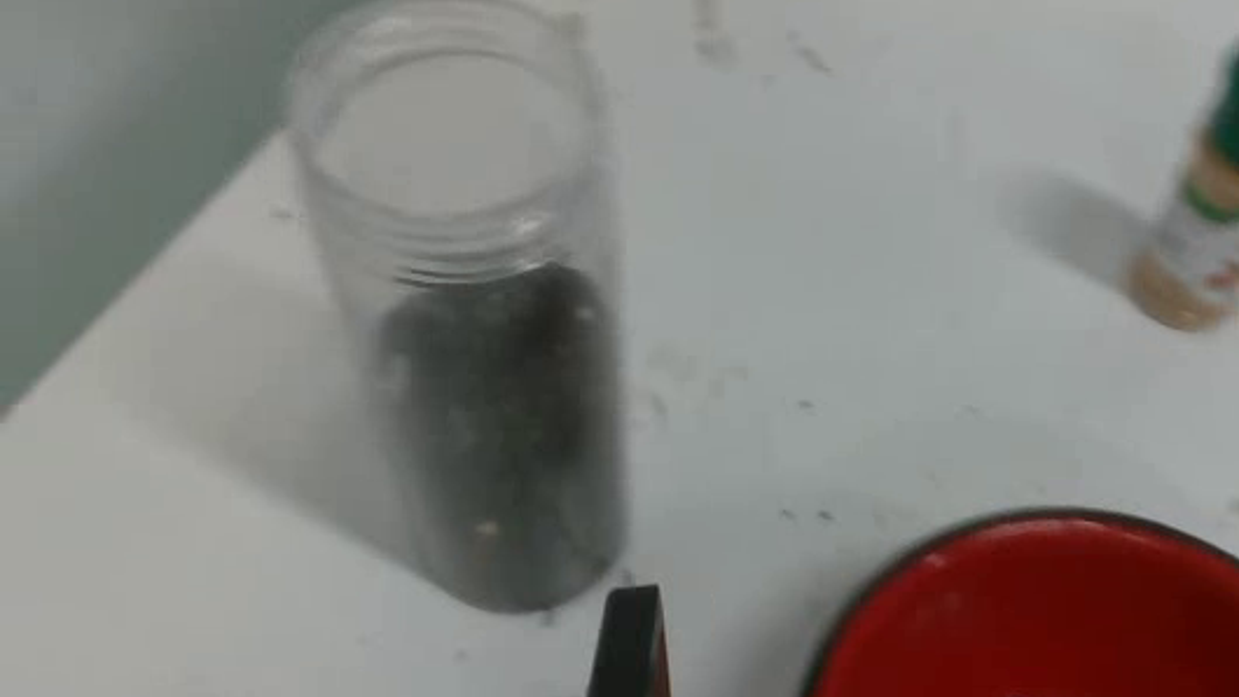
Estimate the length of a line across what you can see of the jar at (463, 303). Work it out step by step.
Physical size ≈ 5.9 cm
Opposite edges: (349, 331), (615, 267)
Size in pixels = √((615 - 349)² + (331 - 267)²) = 274 px
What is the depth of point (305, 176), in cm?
27.0
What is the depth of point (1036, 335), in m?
0.479
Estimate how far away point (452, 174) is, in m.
0.267
